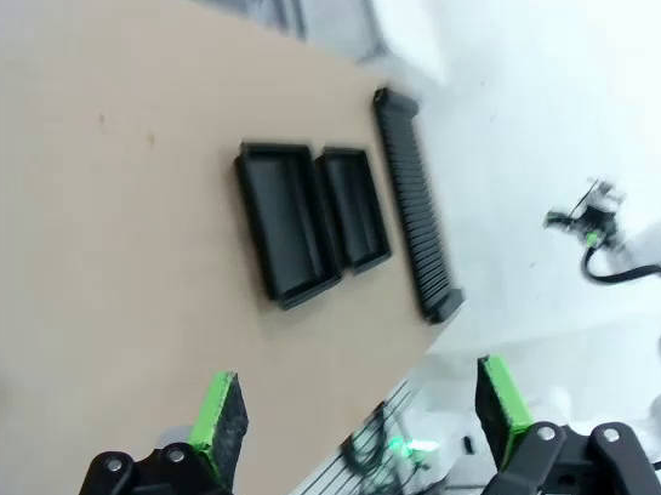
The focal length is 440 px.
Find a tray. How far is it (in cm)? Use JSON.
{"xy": [278, 177], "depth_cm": 54.7}
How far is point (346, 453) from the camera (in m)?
0.778
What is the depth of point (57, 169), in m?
0.286
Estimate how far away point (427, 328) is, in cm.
87.5
